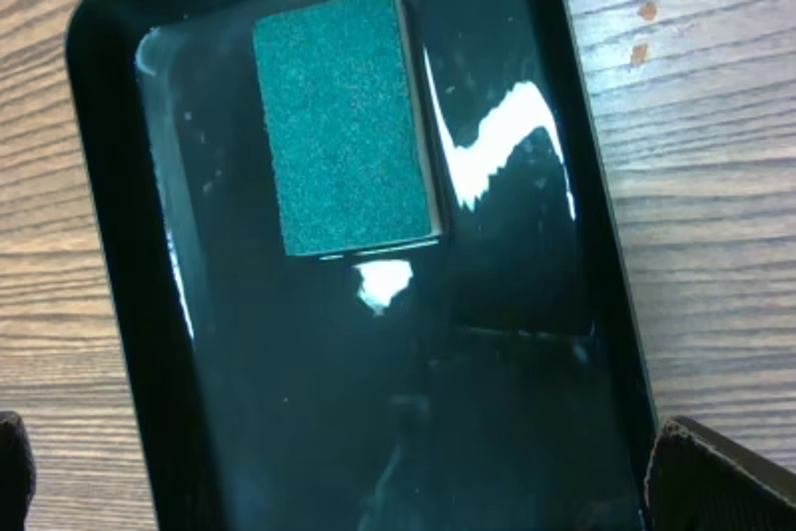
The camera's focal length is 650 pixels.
Depth reading at the green sponge? Answer: That's 23.6 cm.
How wide is the green sponge, so I know how far to open the claw? Answer: My estimate is 5.7 cm.
Next: overall length of the green sponge. Answer: close to 9.0 cm
